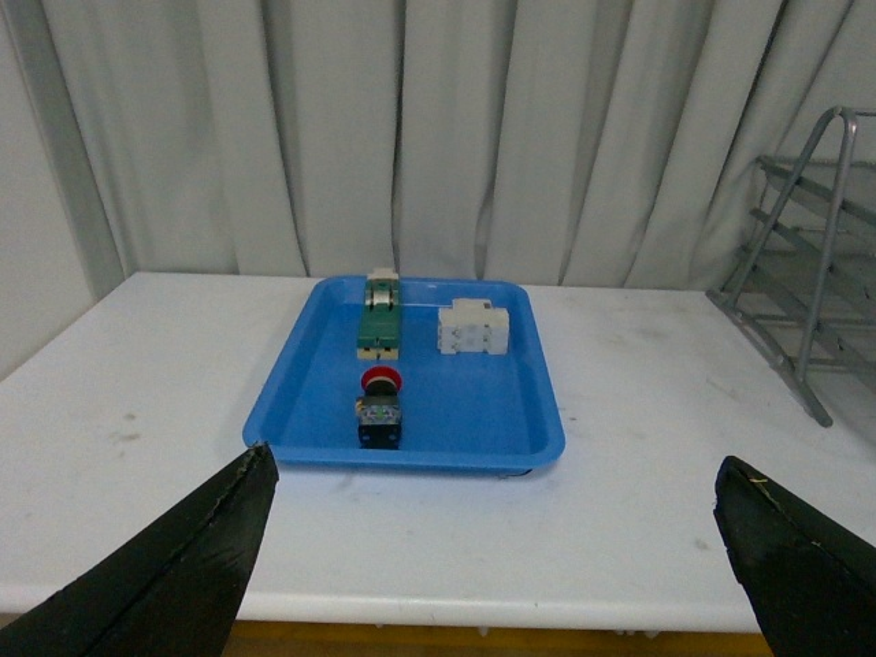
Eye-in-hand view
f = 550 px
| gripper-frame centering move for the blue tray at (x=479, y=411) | Right 0.032 m, then down 0.258 m. |
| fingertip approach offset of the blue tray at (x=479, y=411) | 0.345 m. |
